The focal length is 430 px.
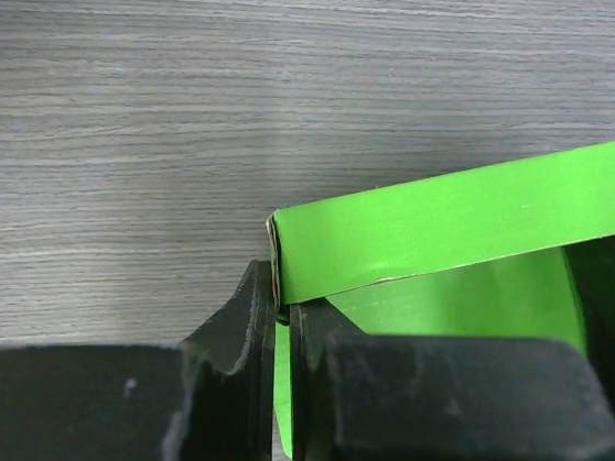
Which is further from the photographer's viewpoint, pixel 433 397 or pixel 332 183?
pixel 332 183

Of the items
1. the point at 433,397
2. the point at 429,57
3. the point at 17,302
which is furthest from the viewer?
the point at 429,57

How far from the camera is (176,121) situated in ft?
0.575

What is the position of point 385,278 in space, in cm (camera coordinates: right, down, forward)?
(1.8, 1.1, 10.2)

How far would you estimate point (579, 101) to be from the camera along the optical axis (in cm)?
21.2

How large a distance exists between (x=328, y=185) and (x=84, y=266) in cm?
10.5

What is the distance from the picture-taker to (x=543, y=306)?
0.595ft

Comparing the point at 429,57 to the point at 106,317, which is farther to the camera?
the point at 429,57

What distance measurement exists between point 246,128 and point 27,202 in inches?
3.61

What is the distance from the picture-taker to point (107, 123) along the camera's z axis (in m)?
0.170

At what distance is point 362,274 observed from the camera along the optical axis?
0.336 ft

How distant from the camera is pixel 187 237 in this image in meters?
0.176

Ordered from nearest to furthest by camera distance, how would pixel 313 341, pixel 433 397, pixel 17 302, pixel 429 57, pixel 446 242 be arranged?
pixel 433 397, pixel 313 341, pixel 446 242, pixel 17 302, pixel 429 57

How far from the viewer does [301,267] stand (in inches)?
4.05

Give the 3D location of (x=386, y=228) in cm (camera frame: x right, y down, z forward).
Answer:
(1.9, -0.1, 10.4)

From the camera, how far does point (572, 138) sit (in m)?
0.211

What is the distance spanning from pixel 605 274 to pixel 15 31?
0.222 metres

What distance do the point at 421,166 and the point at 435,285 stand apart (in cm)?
5.3

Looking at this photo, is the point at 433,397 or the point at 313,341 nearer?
the point at 433,397

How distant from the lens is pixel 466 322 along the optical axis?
185 millimetres

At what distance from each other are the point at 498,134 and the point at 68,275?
7.77 inches

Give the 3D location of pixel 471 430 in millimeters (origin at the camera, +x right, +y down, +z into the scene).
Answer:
(11, 14, 31)

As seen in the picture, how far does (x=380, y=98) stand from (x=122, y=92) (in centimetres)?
11.0
